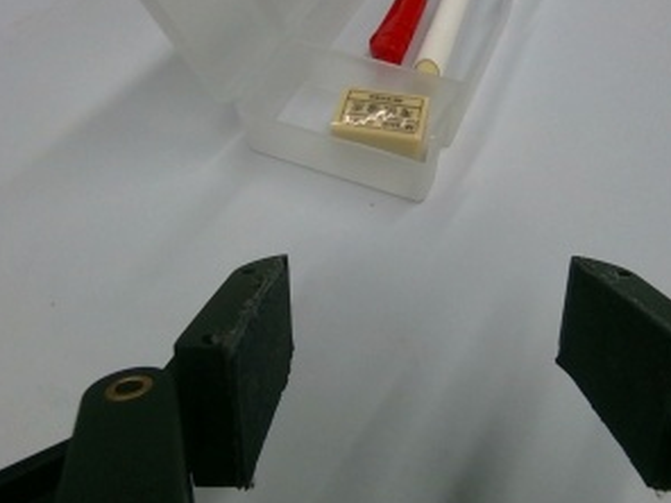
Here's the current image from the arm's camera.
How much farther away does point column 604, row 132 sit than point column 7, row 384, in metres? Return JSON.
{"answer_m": 0.031}
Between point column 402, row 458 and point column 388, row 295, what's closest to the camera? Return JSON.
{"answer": "point column 402, row 458"}
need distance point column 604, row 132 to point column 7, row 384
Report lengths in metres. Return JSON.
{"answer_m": 0.213}
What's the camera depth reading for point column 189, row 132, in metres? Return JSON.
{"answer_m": 0.194}
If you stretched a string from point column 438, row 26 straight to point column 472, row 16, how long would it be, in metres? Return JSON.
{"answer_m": 0.032}
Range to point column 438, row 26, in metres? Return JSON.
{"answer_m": 0.201}
